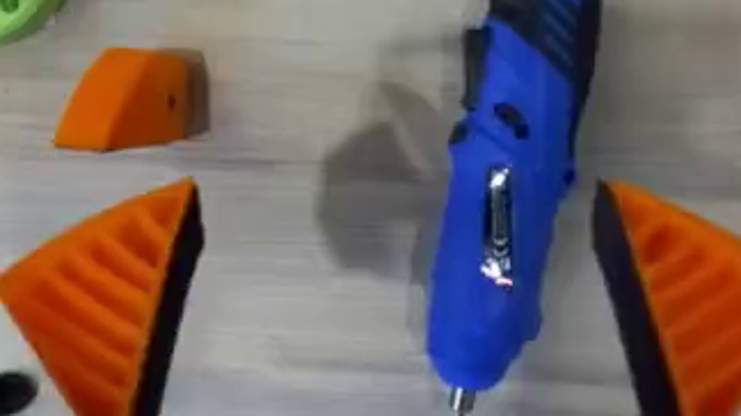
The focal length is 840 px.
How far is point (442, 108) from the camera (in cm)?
37.7
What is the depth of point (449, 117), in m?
0.377
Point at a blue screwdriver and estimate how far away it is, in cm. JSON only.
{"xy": [534, 40], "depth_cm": 33.5}
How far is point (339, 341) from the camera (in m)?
0.389
